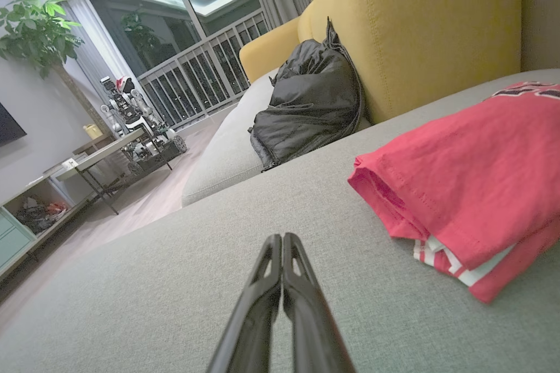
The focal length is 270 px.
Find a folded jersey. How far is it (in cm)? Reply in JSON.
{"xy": [503, 169], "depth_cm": 19.2}
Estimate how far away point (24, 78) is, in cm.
292.2
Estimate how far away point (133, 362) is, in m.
0.256
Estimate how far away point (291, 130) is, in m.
0.623
